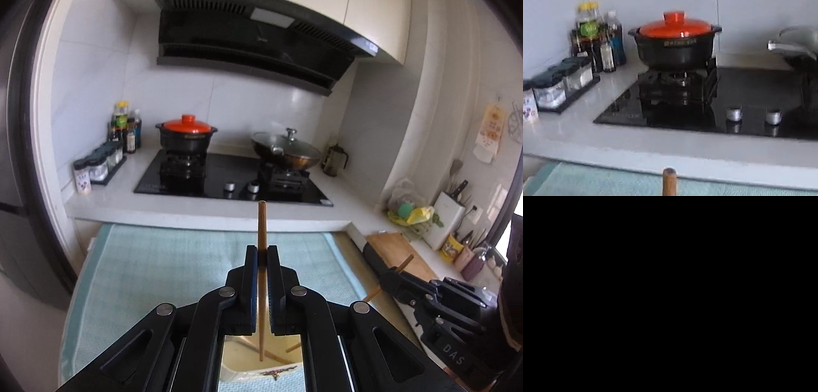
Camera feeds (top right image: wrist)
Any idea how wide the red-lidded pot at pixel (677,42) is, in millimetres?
Probably around 203 millimetres.
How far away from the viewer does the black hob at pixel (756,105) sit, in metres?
About 0.80 metres.
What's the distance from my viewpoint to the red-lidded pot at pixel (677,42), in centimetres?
I'd say 79 centimetres.
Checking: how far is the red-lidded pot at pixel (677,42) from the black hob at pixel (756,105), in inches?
About 10 inches.
